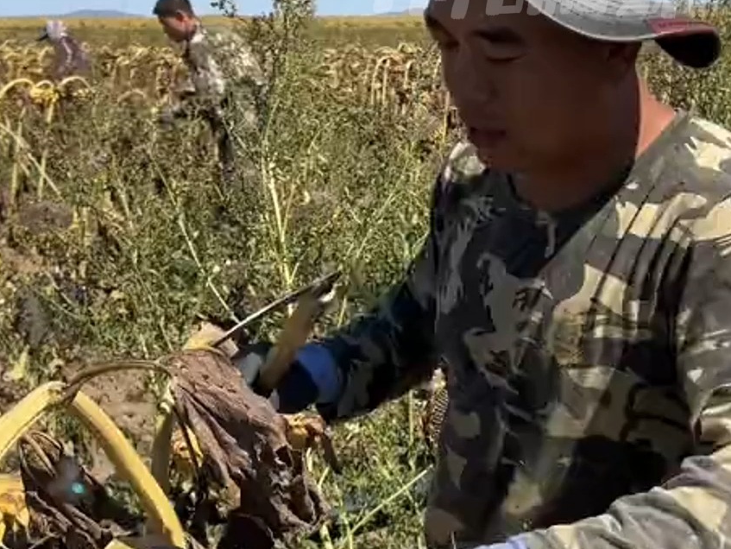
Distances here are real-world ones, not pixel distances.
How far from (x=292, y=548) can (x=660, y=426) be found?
1.01 metres

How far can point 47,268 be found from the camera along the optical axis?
4.58 meters

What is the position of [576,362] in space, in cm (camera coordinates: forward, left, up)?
(159, -22, -9)

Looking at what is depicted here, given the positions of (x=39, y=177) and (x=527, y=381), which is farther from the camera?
(x=39, y=177)

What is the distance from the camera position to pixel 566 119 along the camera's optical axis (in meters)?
1.48

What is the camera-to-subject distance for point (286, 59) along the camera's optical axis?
10.4ft

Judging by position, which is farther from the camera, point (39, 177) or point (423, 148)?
point (39, 177)

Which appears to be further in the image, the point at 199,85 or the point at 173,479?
the point at 199,85

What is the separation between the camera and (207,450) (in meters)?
1.44

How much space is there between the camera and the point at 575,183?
62.4 inches

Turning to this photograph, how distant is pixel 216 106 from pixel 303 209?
1.40 metres

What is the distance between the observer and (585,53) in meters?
1.46

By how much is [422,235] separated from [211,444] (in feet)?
8.39

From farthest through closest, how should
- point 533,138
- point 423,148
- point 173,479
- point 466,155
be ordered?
point 423,148 → point 173,479 → point 466,155 → point 533,138

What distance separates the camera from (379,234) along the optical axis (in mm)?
3459

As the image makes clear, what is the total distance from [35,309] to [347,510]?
1568mm

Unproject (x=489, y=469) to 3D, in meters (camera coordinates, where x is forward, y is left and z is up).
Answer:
(1.76, -0.15, -0.23)

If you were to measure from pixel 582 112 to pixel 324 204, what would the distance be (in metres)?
1.84

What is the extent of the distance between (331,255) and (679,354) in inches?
72.2

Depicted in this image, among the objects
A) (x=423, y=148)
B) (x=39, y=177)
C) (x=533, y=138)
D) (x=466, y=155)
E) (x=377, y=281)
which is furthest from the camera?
(x=39, y=177)

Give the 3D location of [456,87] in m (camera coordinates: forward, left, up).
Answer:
(1.48, -0.09, 0.19)

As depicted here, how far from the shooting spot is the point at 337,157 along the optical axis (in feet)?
12.1

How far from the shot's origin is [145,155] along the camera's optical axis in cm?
443
